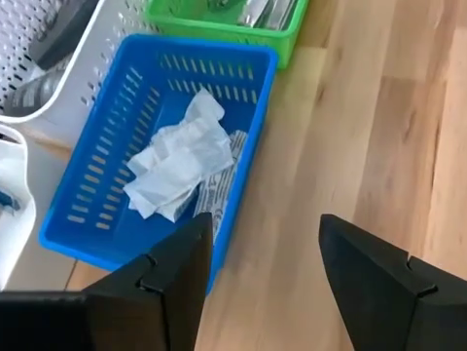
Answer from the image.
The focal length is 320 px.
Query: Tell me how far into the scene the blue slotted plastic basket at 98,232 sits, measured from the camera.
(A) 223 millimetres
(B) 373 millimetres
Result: (A)
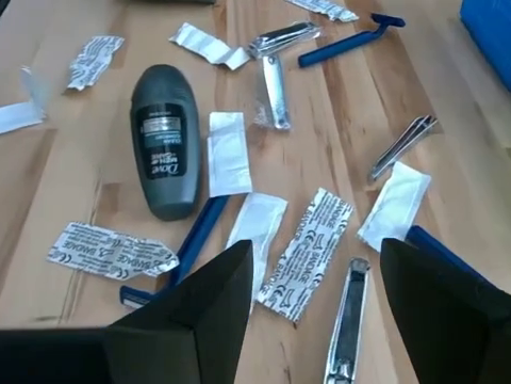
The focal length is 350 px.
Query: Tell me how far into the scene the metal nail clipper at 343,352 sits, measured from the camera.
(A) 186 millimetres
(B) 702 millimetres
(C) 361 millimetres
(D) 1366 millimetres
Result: (A)
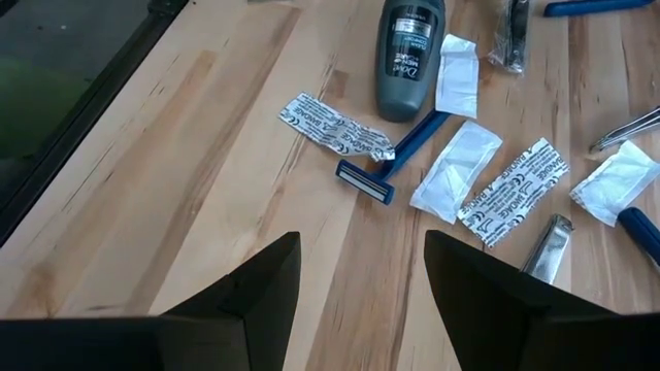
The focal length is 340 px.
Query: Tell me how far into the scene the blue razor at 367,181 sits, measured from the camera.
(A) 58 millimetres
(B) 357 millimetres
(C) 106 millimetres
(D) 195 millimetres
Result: (D)
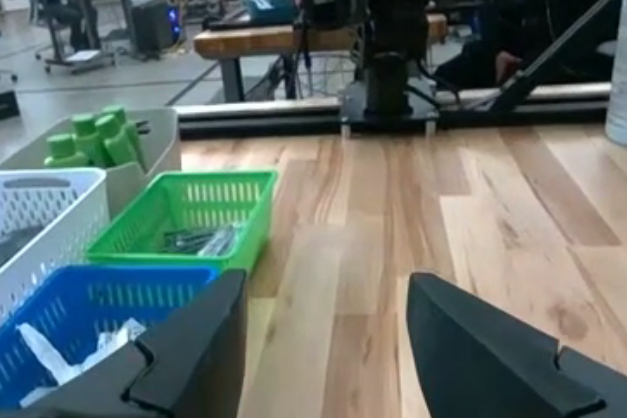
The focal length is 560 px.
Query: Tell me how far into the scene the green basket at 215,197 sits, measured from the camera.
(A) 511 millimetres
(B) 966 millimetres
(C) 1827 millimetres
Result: (A)
